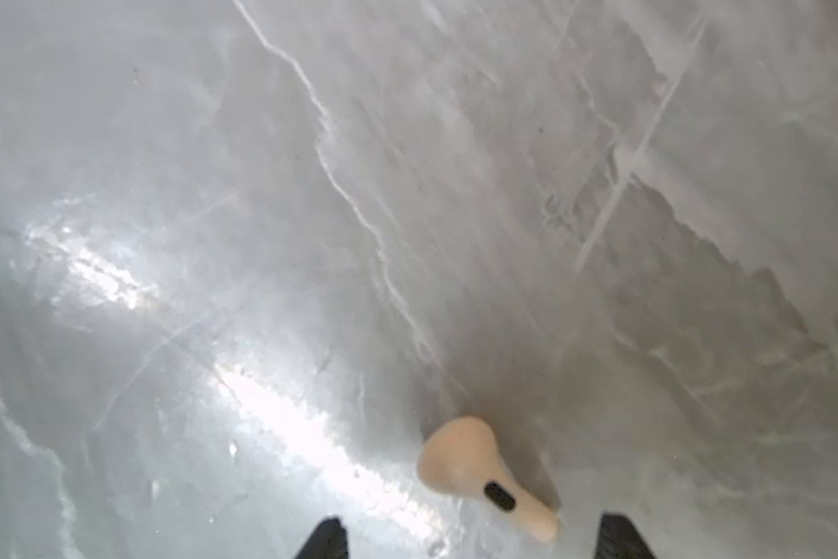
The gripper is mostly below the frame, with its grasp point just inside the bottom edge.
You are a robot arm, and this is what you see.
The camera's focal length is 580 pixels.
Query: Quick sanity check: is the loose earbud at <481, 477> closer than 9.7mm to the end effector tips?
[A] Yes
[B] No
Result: B
